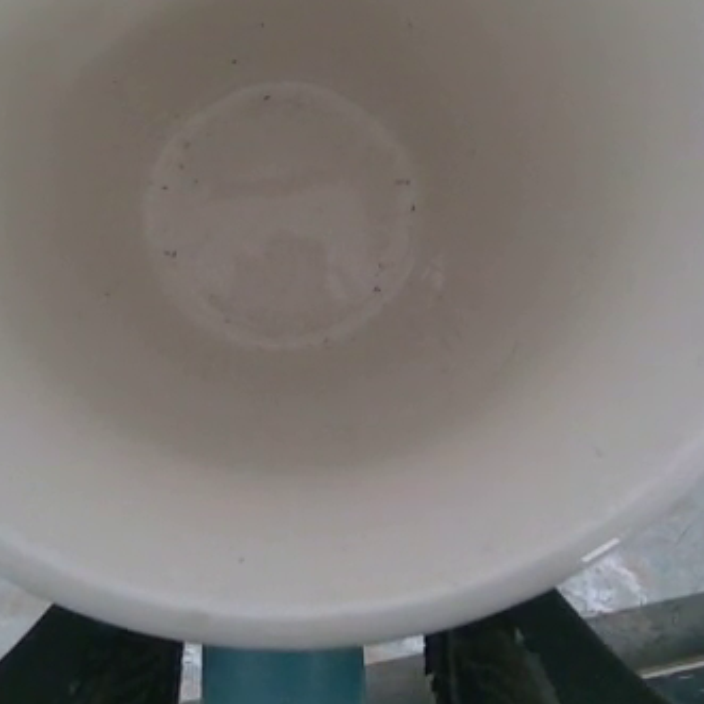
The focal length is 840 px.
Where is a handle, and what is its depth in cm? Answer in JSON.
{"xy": [279, 671], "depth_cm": 7.7}
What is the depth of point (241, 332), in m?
0.146
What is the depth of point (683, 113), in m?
0.076
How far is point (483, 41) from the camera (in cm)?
11.1
